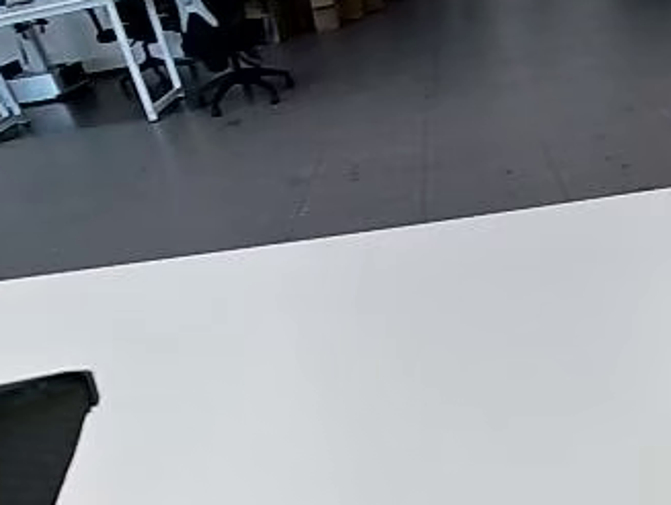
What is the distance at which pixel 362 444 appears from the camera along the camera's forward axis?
0.28 metres

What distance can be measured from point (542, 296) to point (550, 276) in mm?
23

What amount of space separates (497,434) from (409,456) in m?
0.04

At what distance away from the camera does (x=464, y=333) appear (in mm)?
329

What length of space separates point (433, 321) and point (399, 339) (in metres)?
0.02

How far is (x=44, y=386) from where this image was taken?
0.318 feet

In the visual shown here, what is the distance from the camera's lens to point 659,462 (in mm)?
215

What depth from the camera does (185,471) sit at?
292 mm

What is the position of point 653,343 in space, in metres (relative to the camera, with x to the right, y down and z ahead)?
(0.153, 0.042, 0.279)

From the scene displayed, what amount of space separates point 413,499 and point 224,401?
0.435 ft

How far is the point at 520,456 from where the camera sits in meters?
0.24

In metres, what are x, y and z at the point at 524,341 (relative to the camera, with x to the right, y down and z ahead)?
(0.096, 0.044, 0.308)

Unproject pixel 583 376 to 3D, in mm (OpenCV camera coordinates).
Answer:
(115, 56, 272)

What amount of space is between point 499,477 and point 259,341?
18.4cm

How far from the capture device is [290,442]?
290 millimetres

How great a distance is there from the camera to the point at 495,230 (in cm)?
42.7

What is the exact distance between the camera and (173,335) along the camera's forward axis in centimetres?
41.1

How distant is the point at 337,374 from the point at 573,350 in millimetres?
124
